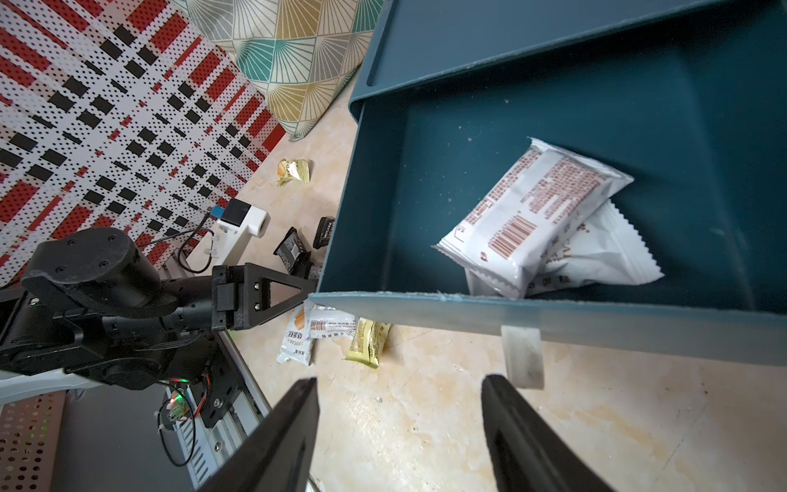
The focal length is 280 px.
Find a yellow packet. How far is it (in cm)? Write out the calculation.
Location: (370, 337)
Edges: (353, 337), (383, 346)
Size in the image = sqrt((383 - 353)^2 + (346 - 337)^2) = 31 px
True size ≈ 3.8 cm
Depth = focal length * true size / size in the image = 280 * 3.8 / 31 = 34.3 cm
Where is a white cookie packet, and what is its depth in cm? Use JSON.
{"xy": [605, 255], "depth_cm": 13.0}
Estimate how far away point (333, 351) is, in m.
0.362
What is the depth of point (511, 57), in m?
0.131
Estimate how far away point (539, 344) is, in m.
0.112
